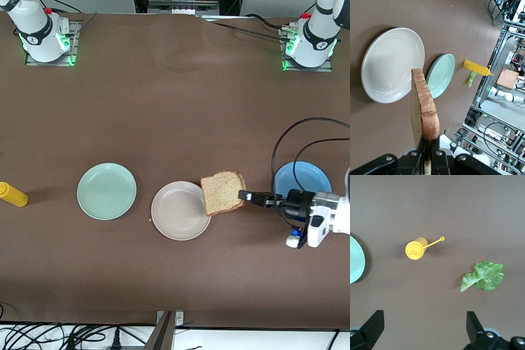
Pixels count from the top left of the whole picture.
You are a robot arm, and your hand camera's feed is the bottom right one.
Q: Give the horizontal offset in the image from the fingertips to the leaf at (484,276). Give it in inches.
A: right: 7.3in
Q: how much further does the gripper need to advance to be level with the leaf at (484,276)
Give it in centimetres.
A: 33.1cm
